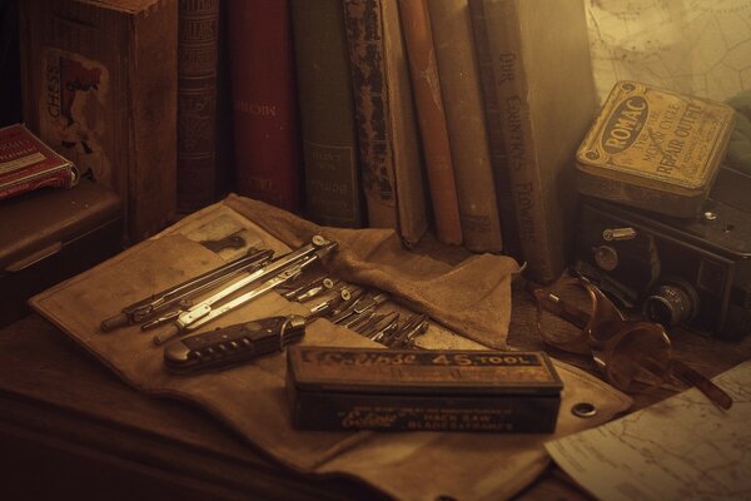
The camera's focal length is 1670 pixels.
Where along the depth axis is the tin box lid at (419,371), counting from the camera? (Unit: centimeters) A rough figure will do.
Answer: 105 centimeters
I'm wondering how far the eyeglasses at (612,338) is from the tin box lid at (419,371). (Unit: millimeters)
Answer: 159 millimeters
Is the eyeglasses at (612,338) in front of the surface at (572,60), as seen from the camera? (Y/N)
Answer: Y
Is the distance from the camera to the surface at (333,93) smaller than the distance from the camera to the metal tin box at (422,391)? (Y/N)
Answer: N
